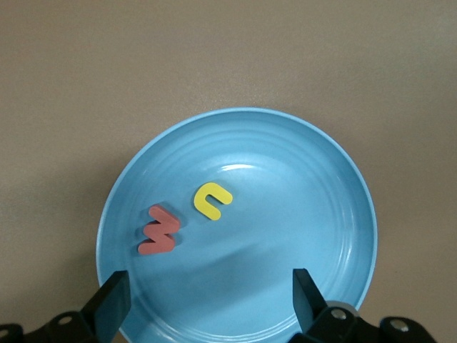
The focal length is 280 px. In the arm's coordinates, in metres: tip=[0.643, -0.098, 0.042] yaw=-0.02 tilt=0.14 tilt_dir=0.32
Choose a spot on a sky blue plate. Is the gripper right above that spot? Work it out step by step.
Sky blue plate: pixel (300, 193)
Spot straight below the gripper: (207, 248)
Error right in the image ≈ 0.072 m
Error up in the image ≈ 0.039 m
Image right, in the arm's axes = (cos(yaw), sin(yaw)) = (cos(-0.02), sin(-0.02)) = (1.000, -0.020)
Image up, in the arm's axes = (-sin(yaw), cos(yaw)) = (0.020, 1.000)
Move = error right × image right + error up × image up = 0.072 × (1.000, -0.020) + 0.039 × (0.020, 1.000) = (0.073, 0.038) m
New position = tip + move = (0.643, -0.098) + (0.073, 0.038) = (0.716, -0.060) m
Distance to move = √(0.073² + 0.038²) = 0.082 m
Lined up (within 0.02 m)? 0.082 ≥ 0.02, so no
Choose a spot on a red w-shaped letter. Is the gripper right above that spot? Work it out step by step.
Red w-shaped letter: pixel (158, 231)
Spot straight below the gripper: (207, 248)
Error right in the image ≈ -0.034 m
Error up in the image ≈ 0.017 m
Image right, in the arm's axes = (cos(yaw), sin(yaw)) = (cos(-0.02), sin(-0.02)) = (1.000, -0.020)
Image up, in the arm's axes = (-sin(yaw), cos(yaw)) = (0.020, 1.000)
Move = error right × image right + error up × image up = -0.034 × (1.000, -0.020) + 0.017 × (0.020, 1.000) = (-0.034, 0.018) m
New position = tip + move = (0.643, -0.098) + (-0.034, 0.018) = (0.609, -0.080) m
Distance to move = √((-0.034)² + 0.018²) = 0.038 m
Lined up (within 0.02 m)? 0.038 ≥ 0.02, so no
